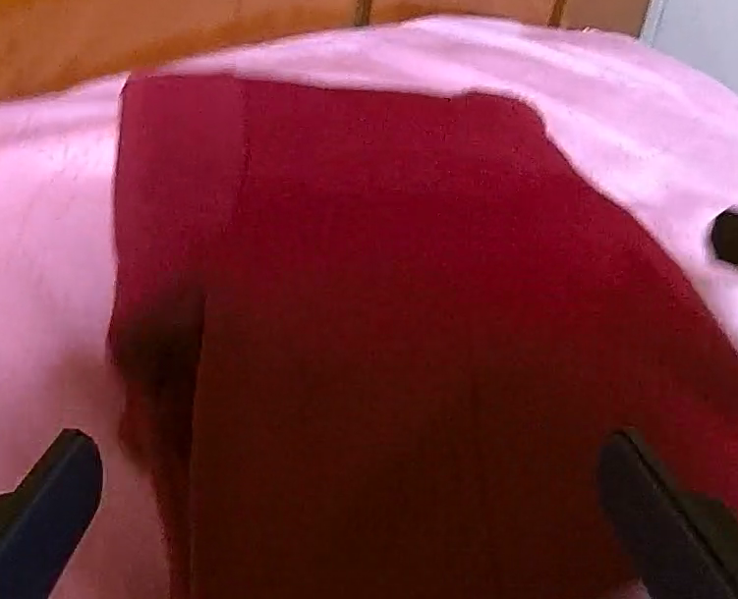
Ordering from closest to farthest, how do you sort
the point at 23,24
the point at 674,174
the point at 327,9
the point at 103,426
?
the point at 103,426 → the point at 23,24 → the point at 674,174 → the point at 327,9

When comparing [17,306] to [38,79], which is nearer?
[17,306]

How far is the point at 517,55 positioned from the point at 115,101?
0.415 metres

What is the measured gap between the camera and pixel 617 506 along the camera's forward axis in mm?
103

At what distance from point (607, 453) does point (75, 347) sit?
191 mm

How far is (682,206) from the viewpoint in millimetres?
403

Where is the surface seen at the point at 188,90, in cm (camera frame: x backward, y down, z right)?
(-24.7, -9.1, -7.9)

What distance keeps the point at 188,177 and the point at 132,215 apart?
28 mm

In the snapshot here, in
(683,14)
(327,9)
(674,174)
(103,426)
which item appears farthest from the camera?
(683,14)

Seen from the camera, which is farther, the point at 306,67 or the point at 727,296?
the point at 306,67

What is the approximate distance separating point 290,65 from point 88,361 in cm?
31.9

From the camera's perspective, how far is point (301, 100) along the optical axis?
0.899 ft

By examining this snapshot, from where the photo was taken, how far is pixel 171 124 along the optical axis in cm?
22.6

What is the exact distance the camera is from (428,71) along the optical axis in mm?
500

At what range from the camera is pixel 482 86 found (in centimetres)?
49.4

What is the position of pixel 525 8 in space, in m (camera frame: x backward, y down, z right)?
(-0.802, -0.425, 0.234)

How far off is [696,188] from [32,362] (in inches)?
18.46

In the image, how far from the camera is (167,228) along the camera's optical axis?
0.603 ft

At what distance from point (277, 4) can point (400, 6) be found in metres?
0.174

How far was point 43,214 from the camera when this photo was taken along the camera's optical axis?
27.2cm

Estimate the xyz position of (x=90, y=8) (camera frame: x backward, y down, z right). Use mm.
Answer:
(-409, -231, -220)

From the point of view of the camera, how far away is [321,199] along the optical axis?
224mm

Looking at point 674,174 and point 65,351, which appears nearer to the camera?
point 65,351
